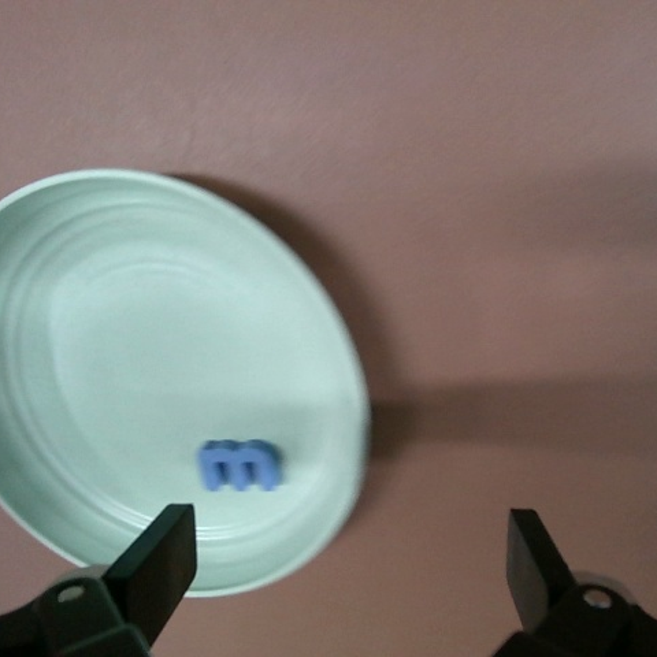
How far sideways must you move the gripper to be aligned with the blue letter (m)? Use signs: + is left.
=> +0.058
What's the sideways correction so the jaws line up with the green plate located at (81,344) (m)? Use signs: + is left.
=> +0.134
How far must the jaws travel forward to reach the level of the green plate (m)?
=> 0.090
What is the projected distance from the fingertips to the blue letter along the approach direction (m)?
=> 0.082
